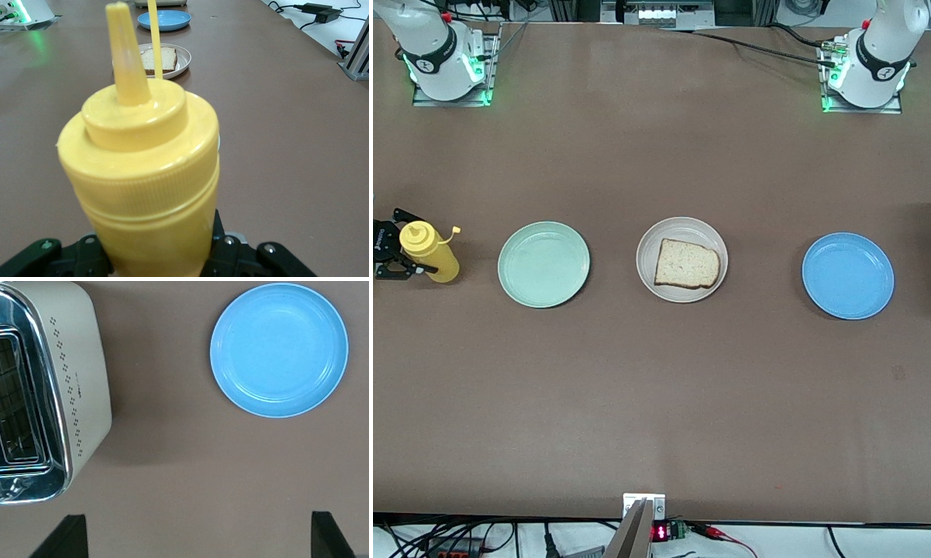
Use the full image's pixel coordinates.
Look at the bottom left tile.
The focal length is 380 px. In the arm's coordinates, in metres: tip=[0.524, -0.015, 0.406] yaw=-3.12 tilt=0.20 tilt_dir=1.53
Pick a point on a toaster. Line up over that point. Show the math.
Toaster: at (56, 393)
Going straight down, the gripper lands at: (222, 341)
Error right in the image ≈ -0.173 m
Error up in the image ≈ -0.021 m
Image right, in the arm's axes = (cos(yaw), sin(yaw)) = (cos(-3.12), sin(-3.12)) = (-1.000, -0.022)
Image up, in the arm's axes = (-sin(yaw), cos(yaw)) = (0.022, -1.000)
Move = error right × image right + error up × image up = -0.173 × (-1.000, -0.022) + (-0.021) × (0.022, -1.000) = (0.173, 0.025) m
Goal = tip + move = (0.524, -0.015) + (0.173, 0.025) = (0.697, 0.010) m
Distance to move = √(0.173² + 0.025²) = 0.175 m
Lined up before the move (within 0.02 m)? 0.175 ≥ 0.02, so no
